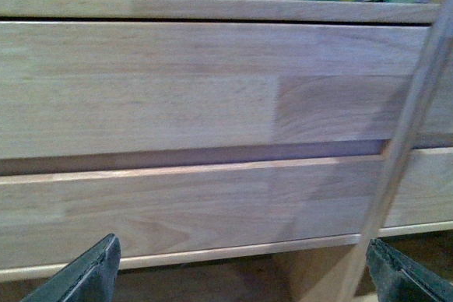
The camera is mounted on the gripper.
Question: The gripper needs to line up with the drawer fronts at (160, 93); what side-to-side move does that take? Give it in cm.
Answer: Left 6.3 cm

Question: How far past the fingertips, in the pointing direction, is the drawer fronts at (160, 93)? Give it in cm.
Answer: About 24.3 cm

